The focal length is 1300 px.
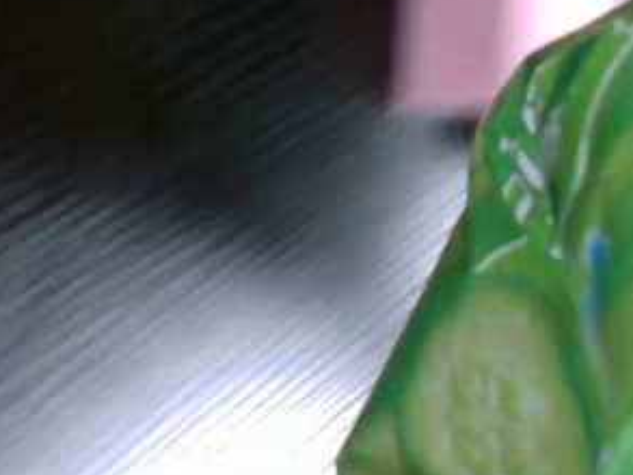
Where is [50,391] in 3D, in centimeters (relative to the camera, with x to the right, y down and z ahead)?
(-5.6, 3.2, 27.6)

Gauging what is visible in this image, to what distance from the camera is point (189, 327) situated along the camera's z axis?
0.296 m

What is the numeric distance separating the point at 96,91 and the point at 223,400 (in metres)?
0.078

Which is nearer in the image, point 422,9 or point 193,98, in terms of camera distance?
point 193,98

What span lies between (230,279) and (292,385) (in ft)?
0.107

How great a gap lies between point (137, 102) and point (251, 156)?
0.033 metres

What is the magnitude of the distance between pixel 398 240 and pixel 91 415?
93mm

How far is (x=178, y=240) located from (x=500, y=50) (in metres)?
0.089

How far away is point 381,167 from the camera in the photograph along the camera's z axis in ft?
1.074

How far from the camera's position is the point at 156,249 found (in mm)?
290

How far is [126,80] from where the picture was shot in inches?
11.04

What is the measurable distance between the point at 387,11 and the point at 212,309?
87mm

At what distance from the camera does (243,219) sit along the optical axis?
0.304m

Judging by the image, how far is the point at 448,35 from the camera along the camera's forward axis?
31.8 cm

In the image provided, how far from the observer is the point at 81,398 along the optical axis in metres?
0.280

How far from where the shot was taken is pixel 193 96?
29.1 centimetres

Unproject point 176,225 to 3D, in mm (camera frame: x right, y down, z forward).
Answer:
(-32, -3, 293)

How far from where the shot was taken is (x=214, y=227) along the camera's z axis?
0.299m

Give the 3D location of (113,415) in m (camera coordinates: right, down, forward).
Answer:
(-0.044, 0.039, 0.286)
